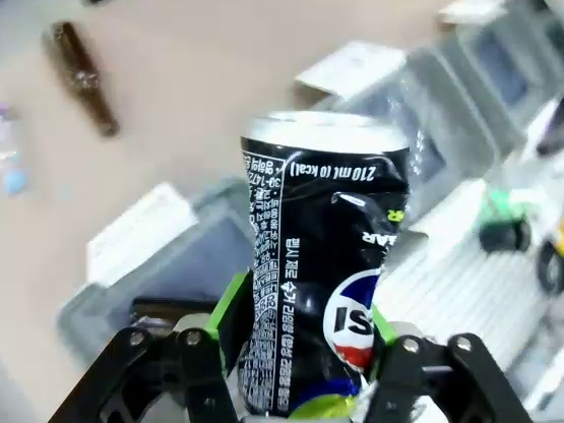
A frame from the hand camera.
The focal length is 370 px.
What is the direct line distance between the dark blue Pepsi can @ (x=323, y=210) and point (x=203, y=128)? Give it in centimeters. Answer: 40.9 cm
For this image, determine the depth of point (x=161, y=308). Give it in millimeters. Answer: 401 mm
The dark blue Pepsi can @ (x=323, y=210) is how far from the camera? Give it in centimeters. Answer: 10.1 cm
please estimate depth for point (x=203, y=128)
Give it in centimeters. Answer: 47.7 cm
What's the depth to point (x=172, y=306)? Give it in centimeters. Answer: 40.5 cm
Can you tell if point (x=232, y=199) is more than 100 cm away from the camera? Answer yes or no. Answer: No
